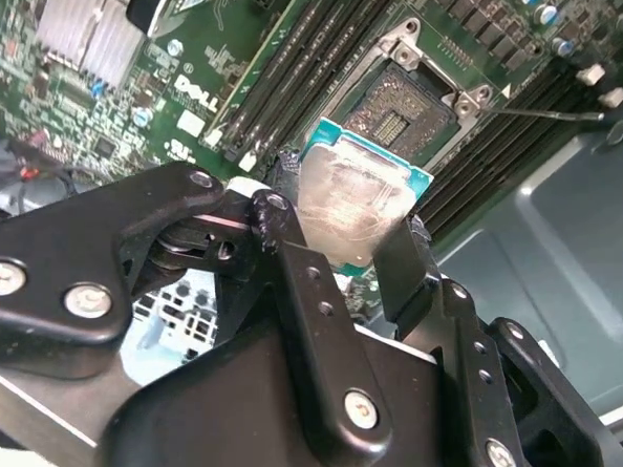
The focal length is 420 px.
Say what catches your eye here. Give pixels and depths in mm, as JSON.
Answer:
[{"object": "grey sheet-metal case wall", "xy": [573, 245], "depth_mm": 212}]

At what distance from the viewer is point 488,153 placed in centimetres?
24.7

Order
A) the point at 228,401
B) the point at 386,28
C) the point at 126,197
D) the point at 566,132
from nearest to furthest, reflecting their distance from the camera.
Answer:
the point at 228,401 → the point at 126,197 → the point at 386,28 → the point at 566,132

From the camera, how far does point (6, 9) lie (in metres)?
0.211

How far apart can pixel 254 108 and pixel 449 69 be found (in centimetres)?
10.9

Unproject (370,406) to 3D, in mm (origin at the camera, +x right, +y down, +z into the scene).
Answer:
(9, 26, 63)

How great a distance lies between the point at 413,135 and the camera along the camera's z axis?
24.2 centimetres

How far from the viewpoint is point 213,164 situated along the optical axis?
0.851ft

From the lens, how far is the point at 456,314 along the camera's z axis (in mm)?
107

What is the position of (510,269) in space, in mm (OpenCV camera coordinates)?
(114, 20, 236)

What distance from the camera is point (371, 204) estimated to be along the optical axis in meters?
0.145

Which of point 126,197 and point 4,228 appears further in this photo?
point 126,197

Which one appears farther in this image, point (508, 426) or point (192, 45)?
point (192, 45)

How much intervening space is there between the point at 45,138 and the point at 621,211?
1.050ft

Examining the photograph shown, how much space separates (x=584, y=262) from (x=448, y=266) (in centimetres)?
9.2

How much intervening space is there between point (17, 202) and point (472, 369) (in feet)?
0.936

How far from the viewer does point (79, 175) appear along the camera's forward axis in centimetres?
26.7

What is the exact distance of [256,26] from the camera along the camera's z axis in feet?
0.700
